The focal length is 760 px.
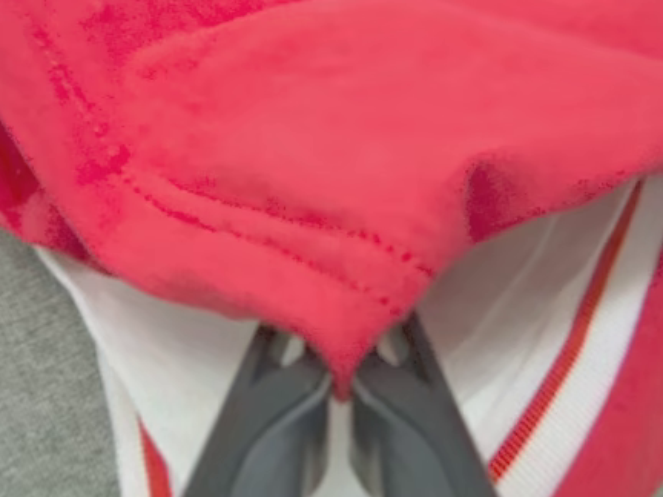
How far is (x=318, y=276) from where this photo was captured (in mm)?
96

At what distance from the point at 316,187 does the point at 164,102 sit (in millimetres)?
41

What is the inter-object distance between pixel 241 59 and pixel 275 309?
0.058m

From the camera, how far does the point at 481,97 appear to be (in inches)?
4.68

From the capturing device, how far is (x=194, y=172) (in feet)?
0.386

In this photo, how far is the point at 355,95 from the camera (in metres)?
0.121

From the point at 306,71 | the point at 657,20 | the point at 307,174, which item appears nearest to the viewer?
the point at 307,174

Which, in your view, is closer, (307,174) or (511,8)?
(307,174)

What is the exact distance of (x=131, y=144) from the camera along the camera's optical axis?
0.416 ft

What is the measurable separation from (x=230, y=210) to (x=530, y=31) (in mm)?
67

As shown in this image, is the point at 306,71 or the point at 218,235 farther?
the point at 306,71

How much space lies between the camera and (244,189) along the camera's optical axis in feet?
0.364

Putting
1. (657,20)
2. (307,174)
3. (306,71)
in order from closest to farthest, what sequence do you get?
1. (307,174)
2. (306,71)
3. (657,20)

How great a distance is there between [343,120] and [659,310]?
7.6 cm

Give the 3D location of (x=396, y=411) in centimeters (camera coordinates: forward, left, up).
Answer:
(7.6, -0.7, -1.7)

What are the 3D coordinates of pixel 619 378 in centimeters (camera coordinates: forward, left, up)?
(13.5, -5.1, -2.3)

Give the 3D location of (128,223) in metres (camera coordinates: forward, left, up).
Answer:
(0.117, 0.032, 0.004)

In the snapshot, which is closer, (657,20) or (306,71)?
(306,71)

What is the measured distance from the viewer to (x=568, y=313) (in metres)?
0.134

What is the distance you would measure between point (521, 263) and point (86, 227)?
0.250 ft

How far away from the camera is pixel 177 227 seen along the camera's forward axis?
11.3 cm

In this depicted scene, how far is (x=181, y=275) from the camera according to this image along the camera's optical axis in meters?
0.105

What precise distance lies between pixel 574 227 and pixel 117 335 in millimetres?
85
